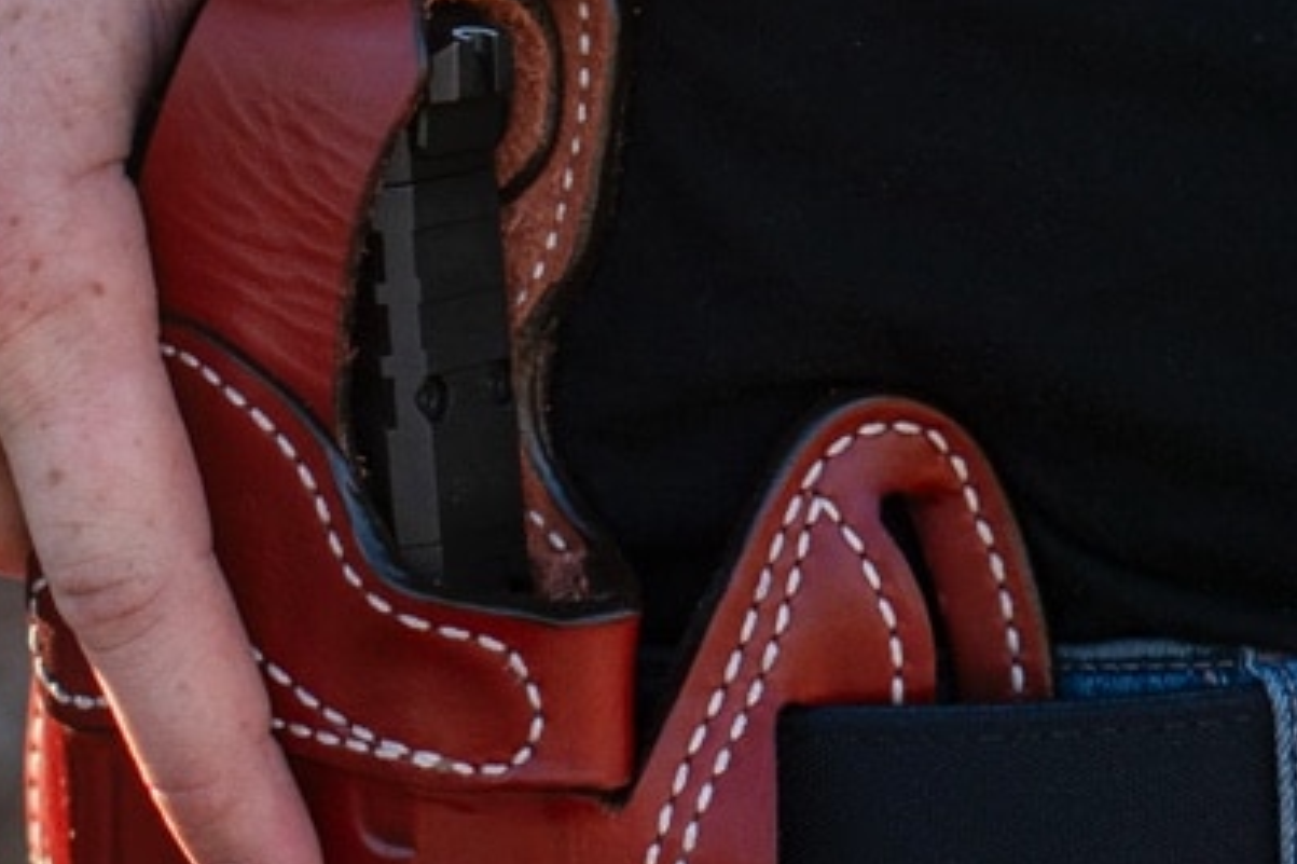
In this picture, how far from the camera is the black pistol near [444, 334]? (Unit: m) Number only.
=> 0.66
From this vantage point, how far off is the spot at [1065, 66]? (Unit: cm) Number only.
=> 66
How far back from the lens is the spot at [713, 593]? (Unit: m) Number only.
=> 0.66
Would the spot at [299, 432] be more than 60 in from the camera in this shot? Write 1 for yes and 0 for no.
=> 0
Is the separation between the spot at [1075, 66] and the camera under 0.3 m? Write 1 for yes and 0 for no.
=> 0
